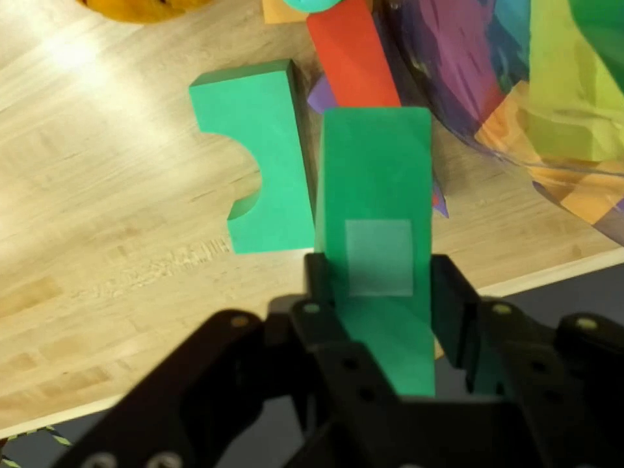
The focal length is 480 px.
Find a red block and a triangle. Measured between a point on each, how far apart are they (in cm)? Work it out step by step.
Red block: pixel (354, 56), depth ≈ 29.1 cm
Triangle: pixel (377, 168), depth ≈ 15.7 cm
Gap in the image plane ≈ 8.8 cm
Depth gap = 29.1 - 15.7 = 13.4 cm
Straight-line distance = sqrt(gap in the image plane^2 + depth gap^2) = sqrt(8.8^2 + 13.4^2) = 16.0 cm
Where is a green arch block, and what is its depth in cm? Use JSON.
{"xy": [273, 156], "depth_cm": 37.4}
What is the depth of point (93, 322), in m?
0.540
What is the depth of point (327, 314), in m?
0.123
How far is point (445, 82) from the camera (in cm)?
27.3
